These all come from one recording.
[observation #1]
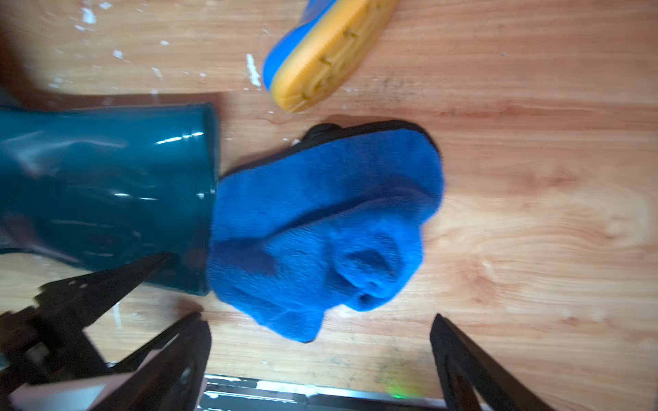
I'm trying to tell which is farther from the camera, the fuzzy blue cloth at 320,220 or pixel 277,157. Pixel 277,157
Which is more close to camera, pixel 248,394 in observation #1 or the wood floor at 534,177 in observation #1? The wood floor at 534,177 in observation #1
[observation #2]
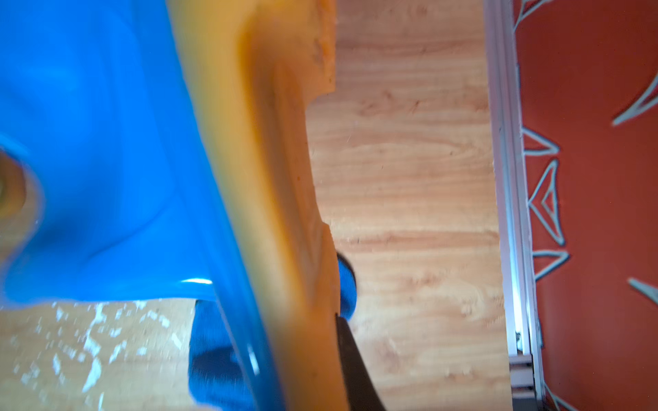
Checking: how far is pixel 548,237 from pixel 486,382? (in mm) 202 mm
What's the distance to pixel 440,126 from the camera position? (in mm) 319 mm
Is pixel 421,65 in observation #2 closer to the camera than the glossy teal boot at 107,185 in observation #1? No
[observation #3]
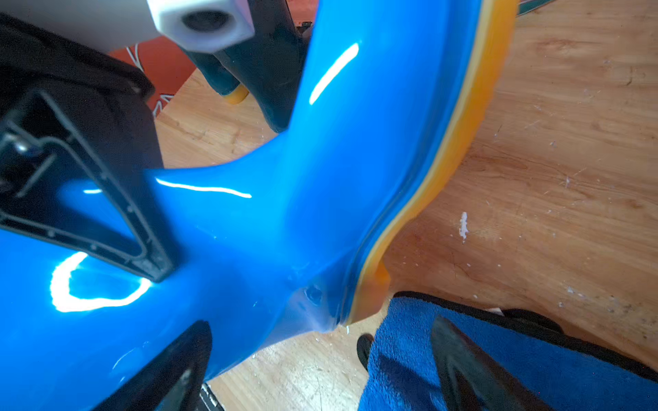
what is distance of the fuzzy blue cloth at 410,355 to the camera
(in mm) 194 mm
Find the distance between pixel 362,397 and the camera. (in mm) 178 mm
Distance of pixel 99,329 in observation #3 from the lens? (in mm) 97 mm
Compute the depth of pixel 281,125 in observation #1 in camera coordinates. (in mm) 217 mm
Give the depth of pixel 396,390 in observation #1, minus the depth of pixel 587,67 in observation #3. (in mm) -42 mm
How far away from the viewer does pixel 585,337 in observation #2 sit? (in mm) 287 mm
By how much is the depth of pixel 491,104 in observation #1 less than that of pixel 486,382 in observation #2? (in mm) 109 mm
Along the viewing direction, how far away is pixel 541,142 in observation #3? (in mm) 257 mm
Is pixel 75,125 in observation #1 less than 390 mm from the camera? Yes
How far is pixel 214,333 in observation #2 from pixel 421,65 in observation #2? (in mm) 420 mm
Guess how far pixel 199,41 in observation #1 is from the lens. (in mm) 218 mm
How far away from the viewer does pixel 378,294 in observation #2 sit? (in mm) 309 mm
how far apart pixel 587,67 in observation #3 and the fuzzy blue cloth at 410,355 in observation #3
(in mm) 373 mm
